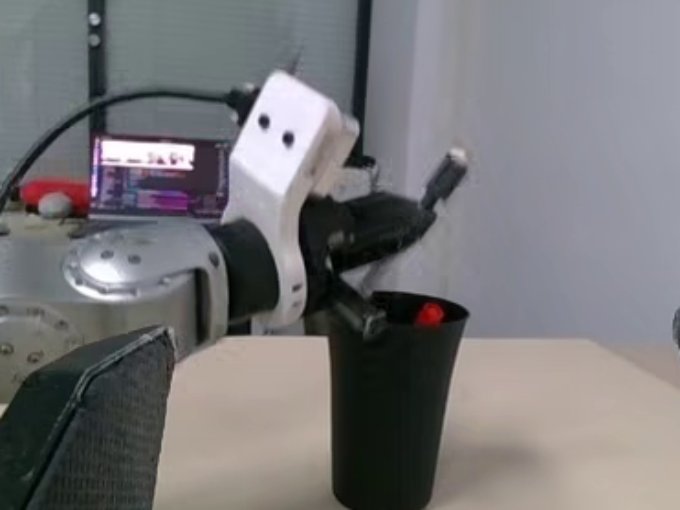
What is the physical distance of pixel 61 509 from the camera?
0.063 metres

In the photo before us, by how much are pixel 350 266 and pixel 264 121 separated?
0.280 ft

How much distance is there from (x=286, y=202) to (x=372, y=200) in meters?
0.079

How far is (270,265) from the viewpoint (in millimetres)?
323

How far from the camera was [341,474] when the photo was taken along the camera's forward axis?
39.9cm

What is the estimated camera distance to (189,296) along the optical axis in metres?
0.296

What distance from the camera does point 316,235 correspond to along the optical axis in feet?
1.096

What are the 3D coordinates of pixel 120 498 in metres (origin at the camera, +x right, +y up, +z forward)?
(-0.024, -0.026, 0.077)

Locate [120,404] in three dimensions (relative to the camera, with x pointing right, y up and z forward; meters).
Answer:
(-0.024, -0.016, 0.079)

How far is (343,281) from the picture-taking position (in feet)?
1.193

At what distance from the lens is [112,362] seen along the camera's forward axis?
0.261ft

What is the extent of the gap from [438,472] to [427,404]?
87mm

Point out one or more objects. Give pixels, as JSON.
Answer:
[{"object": "red-tipped marker", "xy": [427, 312]}, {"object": "tapered matte black cup", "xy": [393, 404]}]

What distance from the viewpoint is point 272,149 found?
32.1 centimetres
